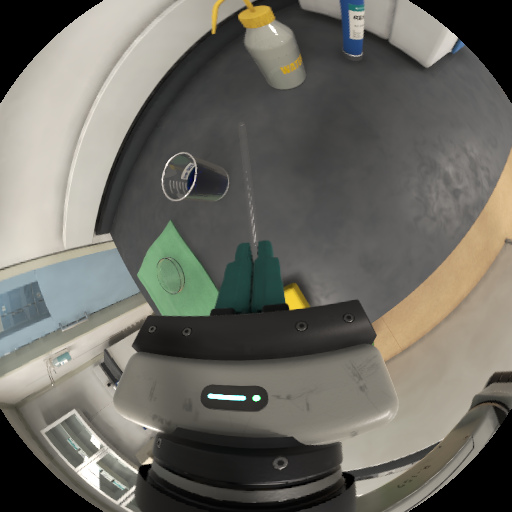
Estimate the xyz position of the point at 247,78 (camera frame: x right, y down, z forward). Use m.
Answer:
(-0.017, -0.357, 0.235)

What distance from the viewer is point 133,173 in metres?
0.398

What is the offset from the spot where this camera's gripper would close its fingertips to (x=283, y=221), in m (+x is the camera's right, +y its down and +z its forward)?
(0.043, -0.055, 0.125)

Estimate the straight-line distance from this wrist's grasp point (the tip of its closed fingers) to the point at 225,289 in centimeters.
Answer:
6.2

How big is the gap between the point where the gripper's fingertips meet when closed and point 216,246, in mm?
197

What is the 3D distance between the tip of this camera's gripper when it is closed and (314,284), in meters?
0.166

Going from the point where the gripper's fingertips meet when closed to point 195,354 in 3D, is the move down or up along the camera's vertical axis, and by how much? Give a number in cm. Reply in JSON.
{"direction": "down", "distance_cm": 3.4}

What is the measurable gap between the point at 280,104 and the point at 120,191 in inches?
19.99

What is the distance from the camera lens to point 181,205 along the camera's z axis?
34.8 centimetres

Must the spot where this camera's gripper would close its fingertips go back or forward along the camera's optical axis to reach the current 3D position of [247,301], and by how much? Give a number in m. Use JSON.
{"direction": "back", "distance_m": 0.064}

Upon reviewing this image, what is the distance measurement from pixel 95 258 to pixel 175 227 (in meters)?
0.716

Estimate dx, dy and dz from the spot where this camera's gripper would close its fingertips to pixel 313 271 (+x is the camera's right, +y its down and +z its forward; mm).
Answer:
(92, 25, 124)

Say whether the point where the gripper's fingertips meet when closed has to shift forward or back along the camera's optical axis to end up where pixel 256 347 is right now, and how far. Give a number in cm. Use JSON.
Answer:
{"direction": "back", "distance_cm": 10.0}

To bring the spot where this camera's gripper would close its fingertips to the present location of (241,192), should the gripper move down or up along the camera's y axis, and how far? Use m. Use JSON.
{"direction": "up", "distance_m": 0.109}

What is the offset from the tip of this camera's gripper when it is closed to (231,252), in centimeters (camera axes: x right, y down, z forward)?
(-4.5, -0.6, 17.2)

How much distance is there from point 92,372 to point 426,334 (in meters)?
3.365

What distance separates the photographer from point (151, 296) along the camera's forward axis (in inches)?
17.79

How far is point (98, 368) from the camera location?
122.8 centimetres

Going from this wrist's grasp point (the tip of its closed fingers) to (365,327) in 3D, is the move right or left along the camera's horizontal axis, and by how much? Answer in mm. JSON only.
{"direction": "right", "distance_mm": 38}

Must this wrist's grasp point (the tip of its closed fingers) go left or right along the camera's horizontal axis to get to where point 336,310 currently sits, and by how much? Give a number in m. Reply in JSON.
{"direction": "right", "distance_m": 0.030}
